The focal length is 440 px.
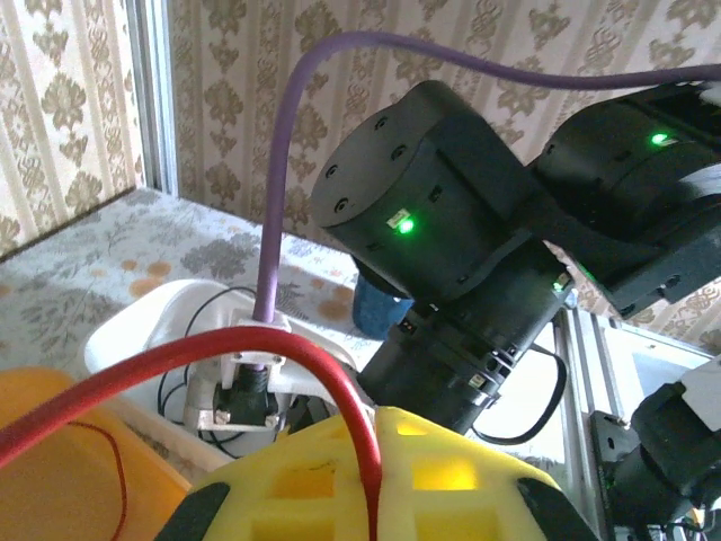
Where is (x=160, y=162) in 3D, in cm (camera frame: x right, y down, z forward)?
(-34.9, -18.5, 74.6)

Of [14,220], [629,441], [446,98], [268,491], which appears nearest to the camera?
[268,491]

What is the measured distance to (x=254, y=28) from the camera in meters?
0.609

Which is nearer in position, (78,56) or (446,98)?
(446,98)

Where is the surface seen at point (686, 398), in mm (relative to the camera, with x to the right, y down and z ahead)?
(270, 106, 364)

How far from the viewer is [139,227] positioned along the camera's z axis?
64.8 centimetres

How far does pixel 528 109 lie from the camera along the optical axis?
0.568 meters

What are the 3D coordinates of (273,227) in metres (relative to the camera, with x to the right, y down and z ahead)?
(-0.032, -0.015, 0.152)

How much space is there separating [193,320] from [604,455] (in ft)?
1.533

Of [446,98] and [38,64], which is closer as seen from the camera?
[446,98]

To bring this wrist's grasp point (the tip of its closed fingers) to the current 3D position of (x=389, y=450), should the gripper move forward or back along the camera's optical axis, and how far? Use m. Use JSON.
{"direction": "back", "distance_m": 0.021}

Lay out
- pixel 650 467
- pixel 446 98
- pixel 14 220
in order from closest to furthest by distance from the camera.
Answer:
1. pixel 446 98
2. pixel 650 467
3. pixel 14 220

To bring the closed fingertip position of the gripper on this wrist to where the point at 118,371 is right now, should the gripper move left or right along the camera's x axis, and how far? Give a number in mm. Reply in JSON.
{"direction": "left", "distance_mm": 32}

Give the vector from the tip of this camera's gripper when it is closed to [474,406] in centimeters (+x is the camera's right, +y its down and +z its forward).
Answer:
(4.7, 2.5, 10.0)

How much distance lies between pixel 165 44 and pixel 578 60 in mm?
578

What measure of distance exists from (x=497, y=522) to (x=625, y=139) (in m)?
0.177

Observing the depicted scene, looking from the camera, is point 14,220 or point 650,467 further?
point 14,220

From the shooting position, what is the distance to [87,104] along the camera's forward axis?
602 mm

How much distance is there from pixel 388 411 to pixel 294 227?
70.3 cm

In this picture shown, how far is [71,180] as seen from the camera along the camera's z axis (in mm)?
618

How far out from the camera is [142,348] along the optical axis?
1.539ft

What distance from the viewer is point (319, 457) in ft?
0.236

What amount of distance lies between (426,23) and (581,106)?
0.222m

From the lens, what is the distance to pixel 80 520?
1.098ft

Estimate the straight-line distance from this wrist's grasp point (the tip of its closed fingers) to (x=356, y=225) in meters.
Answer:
0.075

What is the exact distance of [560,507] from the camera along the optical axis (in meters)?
0.057
